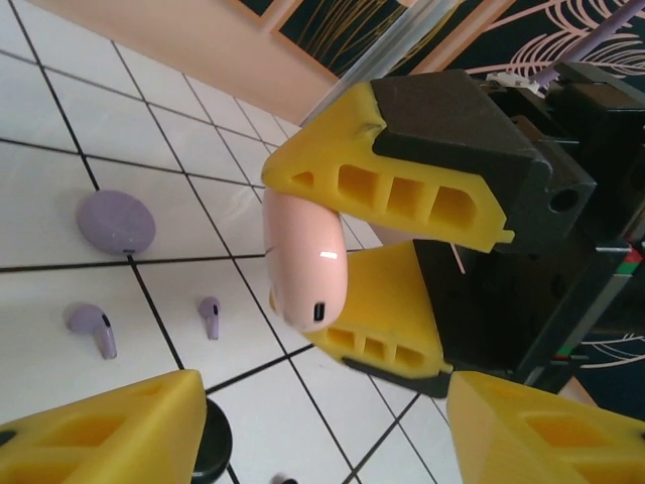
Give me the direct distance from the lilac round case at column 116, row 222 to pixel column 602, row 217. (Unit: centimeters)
~25.8 centimetres.

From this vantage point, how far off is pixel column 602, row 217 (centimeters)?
~10.1 centimetres.

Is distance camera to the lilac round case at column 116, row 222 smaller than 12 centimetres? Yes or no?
No.

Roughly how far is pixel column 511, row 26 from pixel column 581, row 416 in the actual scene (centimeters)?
~77.3 centimetres.

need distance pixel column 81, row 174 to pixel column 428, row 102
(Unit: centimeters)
~27.4 centimetres.

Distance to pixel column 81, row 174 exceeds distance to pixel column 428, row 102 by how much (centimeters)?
~18.6 centimetres.

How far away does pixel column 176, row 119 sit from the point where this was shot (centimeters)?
~44.1 centimetres.

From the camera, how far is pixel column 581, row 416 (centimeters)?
~7.0 centimetres.

